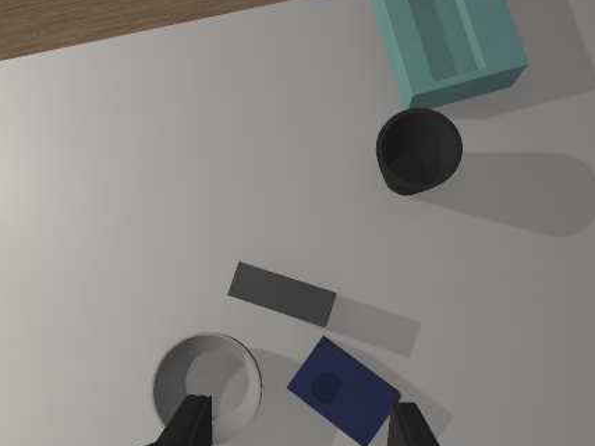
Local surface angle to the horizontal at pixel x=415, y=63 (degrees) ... 0
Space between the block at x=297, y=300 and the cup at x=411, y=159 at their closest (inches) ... 4.1
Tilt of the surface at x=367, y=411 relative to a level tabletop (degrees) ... 0
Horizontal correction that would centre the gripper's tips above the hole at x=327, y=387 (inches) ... 1.0
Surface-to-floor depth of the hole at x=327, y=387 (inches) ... 0.5
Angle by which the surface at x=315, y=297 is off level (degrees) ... 0
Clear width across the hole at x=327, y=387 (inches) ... 1.1
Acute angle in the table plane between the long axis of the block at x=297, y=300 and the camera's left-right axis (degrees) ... 18
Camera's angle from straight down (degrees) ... 14
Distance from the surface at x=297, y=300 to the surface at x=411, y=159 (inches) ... 7.1
